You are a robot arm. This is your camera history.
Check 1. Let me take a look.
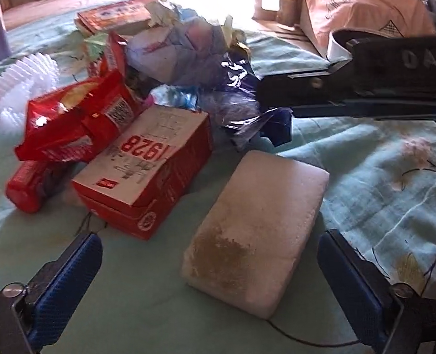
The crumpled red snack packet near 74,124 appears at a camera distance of 15 cm.
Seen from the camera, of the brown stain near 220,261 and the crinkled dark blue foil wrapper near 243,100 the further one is the crinkled dark blue foil wrapper.
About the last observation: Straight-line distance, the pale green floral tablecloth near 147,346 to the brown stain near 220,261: 6 cm.
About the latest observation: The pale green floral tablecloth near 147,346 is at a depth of 11 cm.
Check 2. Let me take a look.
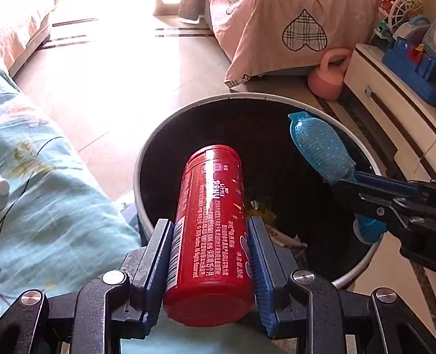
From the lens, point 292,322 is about 7 cm away.
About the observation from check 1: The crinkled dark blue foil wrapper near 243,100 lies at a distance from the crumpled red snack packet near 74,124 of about 10 cm.
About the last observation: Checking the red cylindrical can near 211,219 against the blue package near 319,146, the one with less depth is the red cylindrical can.
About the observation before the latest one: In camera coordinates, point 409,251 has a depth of 15 cm.
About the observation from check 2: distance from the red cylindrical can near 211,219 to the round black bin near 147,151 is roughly 13 cm
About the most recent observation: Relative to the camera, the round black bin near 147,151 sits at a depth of 22 cm.
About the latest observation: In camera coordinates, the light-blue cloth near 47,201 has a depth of 20 cm.
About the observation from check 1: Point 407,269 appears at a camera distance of 14 cm.
